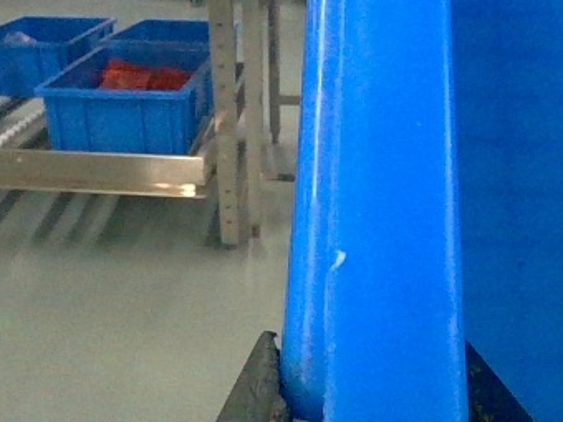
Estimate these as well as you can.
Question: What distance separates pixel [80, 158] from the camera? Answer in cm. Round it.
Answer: 157

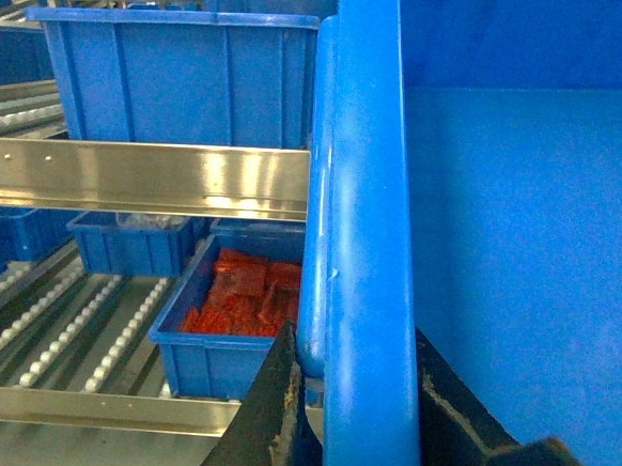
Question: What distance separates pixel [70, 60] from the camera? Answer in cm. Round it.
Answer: 51

